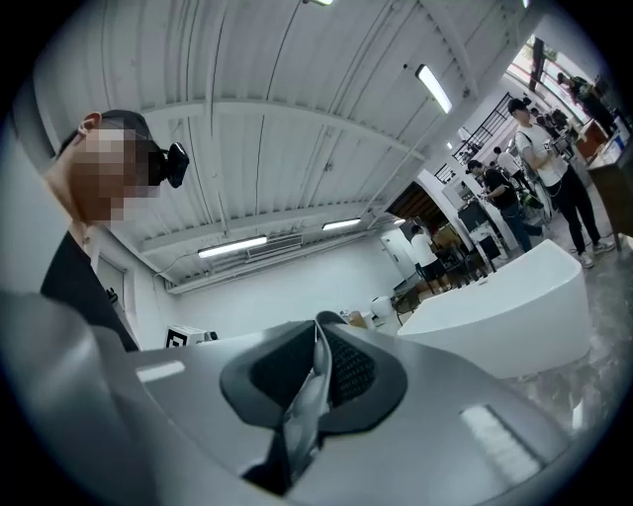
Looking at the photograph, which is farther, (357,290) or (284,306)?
(357,290)

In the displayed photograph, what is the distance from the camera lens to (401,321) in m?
2.373

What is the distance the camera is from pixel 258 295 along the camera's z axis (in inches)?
125.82

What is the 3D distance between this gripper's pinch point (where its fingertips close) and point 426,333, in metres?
1.261

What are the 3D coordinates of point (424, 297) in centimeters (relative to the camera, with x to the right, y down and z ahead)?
(241.5, 112.1, 300.9)

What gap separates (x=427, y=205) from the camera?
13.086 feet

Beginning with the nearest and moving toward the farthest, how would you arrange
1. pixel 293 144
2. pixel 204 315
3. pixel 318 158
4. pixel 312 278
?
pixel 293 144 → pixel 318 158 → pixel 204 315 → pixel 312 278

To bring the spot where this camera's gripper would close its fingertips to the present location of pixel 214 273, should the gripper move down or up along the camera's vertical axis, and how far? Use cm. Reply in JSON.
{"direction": "down", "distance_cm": 42.7}

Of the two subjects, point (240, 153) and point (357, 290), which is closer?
point (240, 153)

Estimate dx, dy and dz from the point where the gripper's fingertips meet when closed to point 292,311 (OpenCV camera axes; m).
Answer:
(-0.661, 1.375, 3.173)

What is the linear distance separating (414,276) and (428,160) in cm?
383.8

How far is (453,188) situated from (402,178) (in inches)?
85.64

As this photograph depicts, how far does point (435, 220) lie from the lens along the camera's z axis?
4.236 m

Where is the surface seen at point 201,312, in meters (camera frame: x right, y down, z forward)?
(-2.580, 1.353, 2.580)

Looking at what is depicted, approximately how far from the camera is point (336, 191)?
9.082 feet

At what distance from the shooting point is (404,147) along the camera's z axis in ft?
6.977

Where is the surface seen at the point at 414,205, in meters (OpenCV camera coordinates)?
(2.941, -1.416, 4.167)

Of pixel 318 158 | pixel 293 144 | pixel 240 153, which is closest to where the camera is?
pixel 240 153

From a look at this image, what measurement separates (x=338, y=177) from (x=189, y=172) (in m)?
2.163

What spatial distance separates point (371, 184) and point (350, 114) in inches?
71.08

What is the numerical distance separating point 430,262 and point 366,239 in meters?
2.655

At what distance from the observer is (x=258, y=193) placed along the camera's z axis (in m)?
1.959

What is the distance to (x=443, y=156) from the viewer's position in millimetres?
2362

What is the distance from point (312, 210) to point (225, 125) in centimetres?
198.5

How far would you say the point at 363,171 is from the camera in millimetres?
2565

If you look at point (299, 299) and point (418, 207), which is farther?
point (418, 207)

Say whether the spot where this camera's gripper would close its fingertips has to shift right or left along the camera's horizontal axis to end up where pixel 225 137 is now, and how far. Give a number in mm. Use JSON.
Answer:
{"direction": "left", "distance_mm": 933}
